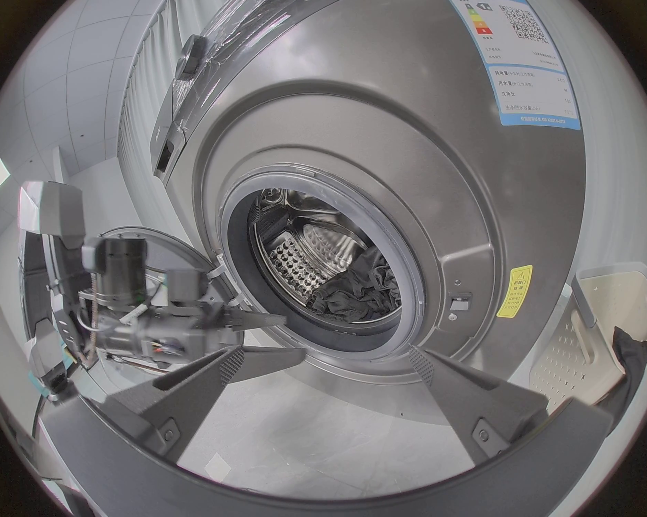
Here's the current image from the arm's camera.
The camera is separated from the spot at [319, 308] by 37.8 centimeters.
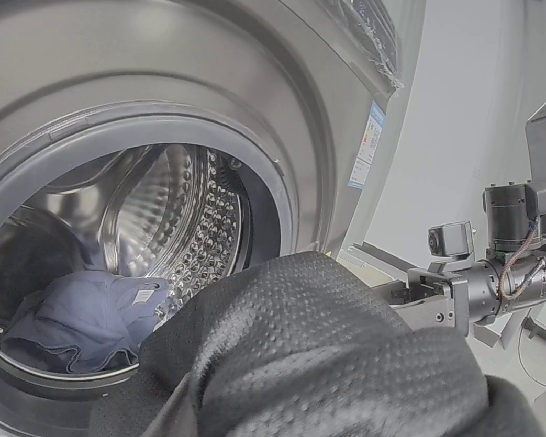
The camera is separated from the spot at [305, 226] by 32.4 centimeters.
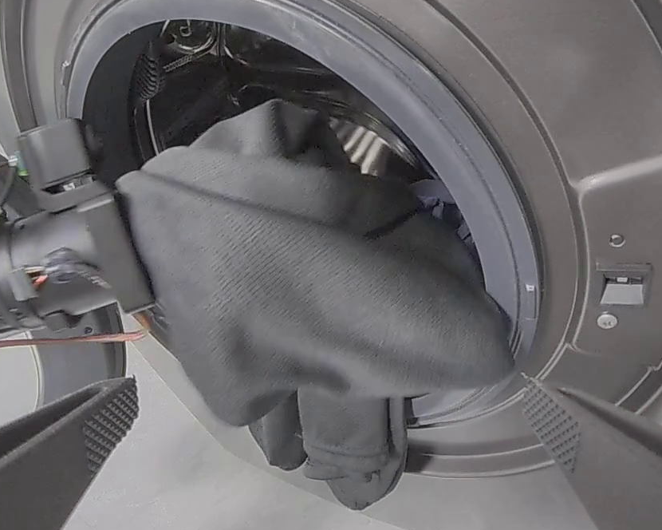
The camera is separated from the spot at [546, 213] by 14.2 centimeters.
